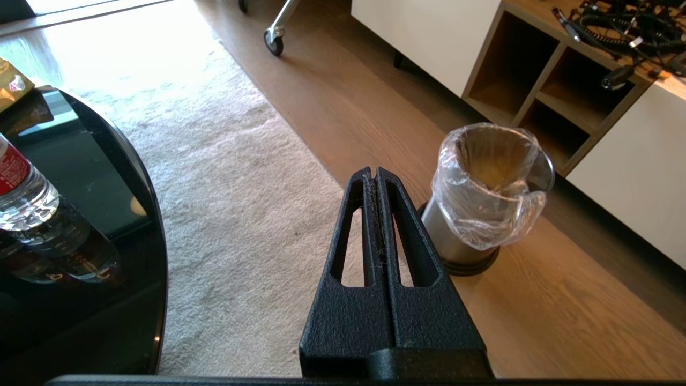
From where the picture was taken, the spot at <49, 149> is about 17.6in away.
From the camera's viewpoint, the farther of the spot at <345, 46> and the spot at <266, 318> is the spot at <345, 46>.
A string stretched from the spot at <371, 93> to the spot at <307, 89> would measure 9.2in.
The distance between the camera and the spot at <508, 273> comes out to 34.7in.
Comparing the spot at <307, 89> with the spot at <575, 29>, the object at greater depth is the spot at <307, 89>.
